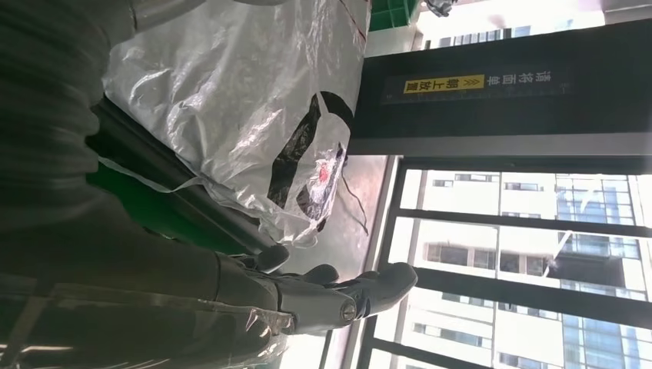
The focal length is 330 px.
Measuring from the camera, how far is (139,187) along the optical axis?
29.8 cm

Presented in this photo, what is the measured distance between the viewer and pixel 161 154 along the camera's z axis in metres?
0.27

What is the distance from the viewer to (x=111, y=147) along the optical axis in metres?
0.25

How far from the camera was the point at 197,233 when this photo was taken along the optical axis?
369 millimetres
